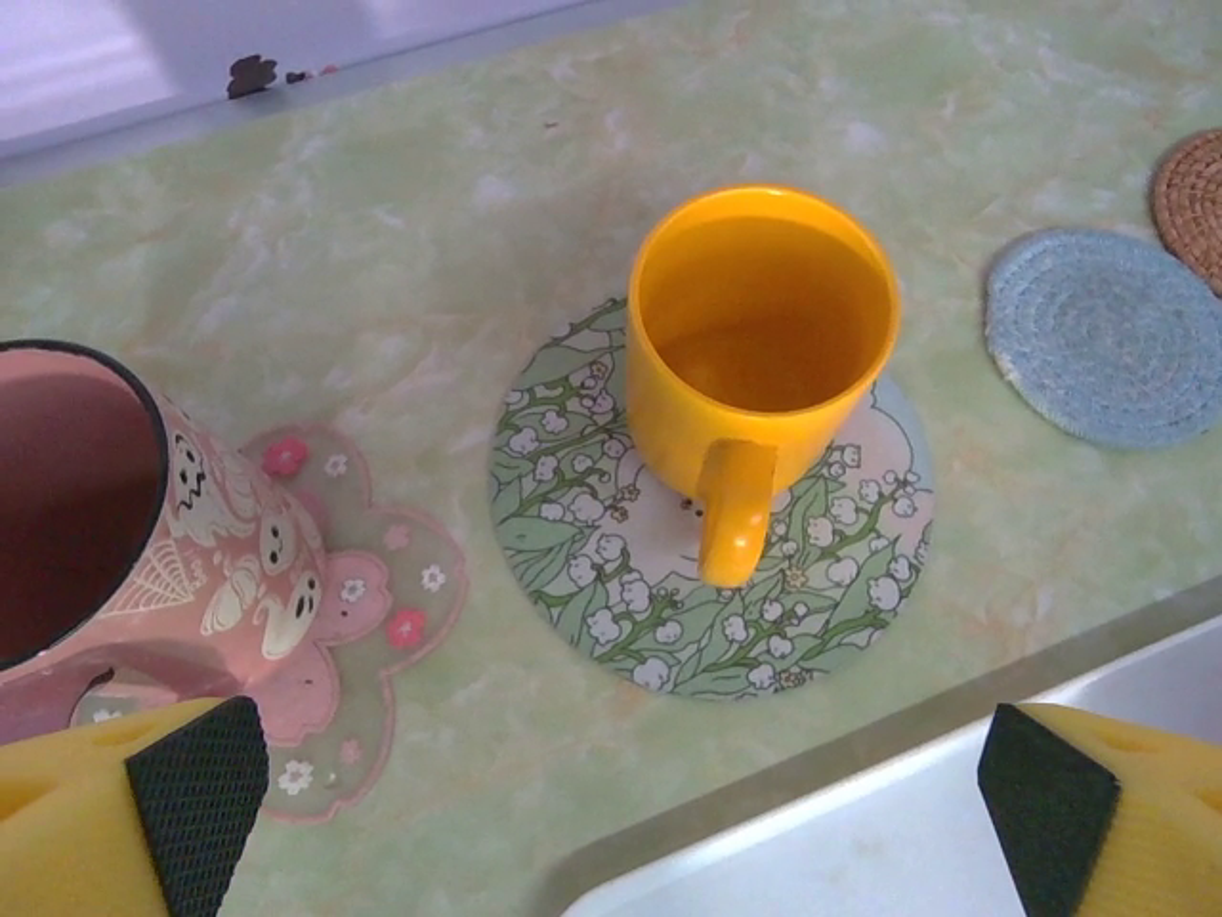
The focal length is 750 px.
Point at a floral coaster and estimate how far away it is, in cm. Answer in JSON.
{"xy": [573, 497], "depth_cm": 30.5}
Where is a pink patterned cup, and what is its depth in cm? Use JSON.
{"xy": [115, 497], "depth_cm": 26.3}
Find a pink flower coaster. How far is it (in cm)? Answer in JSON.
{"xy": [363, 631], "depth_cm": 28.8}
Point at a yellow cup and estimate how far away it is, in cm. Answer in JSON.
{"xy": [764, 344], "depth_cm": 30.9}
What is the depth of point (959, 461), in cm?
31.0
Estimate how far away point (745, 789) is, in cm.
26.8
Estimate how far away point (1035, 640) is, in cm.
28.5
